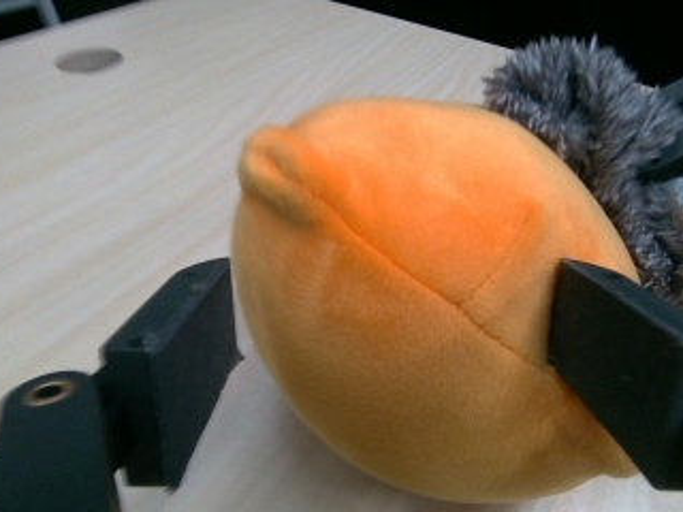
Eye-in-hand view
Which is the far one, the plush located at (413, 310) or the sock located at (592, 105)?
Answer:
The sock.
